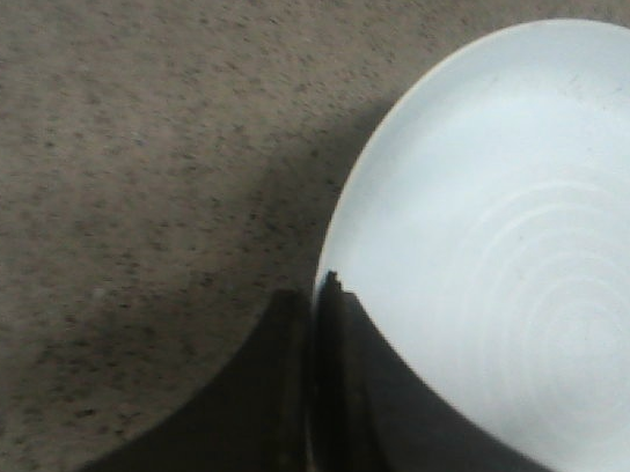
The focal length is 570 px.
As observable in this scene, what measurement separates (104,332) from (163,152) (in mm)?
70

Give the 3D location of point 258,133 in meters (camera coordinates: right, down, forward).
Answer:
(-0.023, -0.042, 0.230)

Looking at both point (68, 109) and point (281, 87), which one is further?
point (281, 87)

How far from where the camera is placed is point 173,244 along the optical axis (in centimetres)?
21.1

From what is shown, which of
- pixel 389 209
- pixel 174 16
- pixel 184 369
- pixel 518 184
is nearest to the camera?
pixel 389 209

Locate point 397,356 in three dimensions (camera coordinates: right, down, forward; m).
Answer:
(0.014, 0.020, 0.094)

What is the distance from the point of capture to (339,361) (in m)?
0.09

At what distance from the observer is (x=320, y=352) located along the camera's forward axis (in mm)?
114

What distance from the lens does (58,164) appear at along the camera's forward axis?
21.0 cm

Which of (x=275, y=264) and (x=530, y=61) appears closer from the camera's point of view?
(x=530, y=61)

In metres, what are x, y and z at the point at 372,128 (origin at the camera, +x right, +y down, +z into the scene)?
(0.025, -0.046, 0.242)

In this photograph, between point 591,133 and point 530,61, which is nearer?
point 530,61

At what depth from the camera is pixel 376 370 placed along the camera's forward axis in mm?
88

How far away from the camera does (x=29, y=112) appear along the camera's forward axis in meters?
0.21

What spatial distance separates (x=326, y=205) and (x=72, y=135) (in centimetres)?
10.0

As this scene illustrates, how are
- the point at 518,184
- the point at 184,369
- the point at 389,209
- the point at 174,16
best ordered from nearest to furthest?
the point at 389,209 → the point at 518,184 → the point at 184,369 → the point at 174,16

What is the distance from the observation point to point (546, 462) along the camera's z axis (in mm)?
174

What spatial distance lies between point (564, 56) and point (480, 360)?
9.2cm

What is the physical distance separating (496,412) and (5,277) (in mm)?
165

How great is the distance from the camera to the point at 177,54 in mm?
232

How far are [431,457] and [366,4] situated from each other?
9.25 inches

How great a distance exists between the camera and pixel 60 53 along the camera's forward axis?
222 mm

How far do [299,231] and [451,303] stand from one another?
74mm
